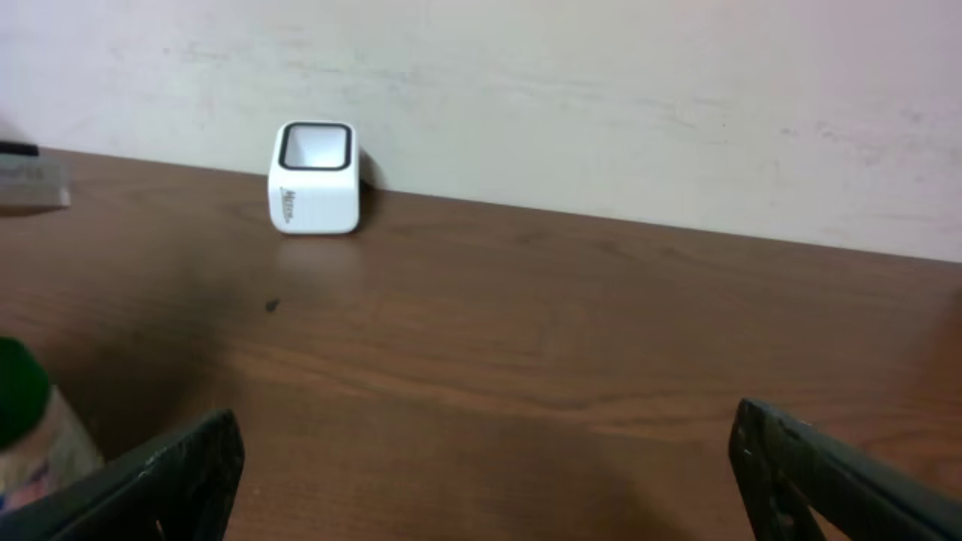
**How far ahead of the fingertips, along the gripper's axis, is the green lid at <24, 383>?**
9 cm

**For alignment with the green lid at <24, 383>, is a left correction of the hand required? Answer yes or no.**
yes

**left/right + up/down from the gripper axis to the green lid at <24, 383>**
18 cm left and 5 cm down

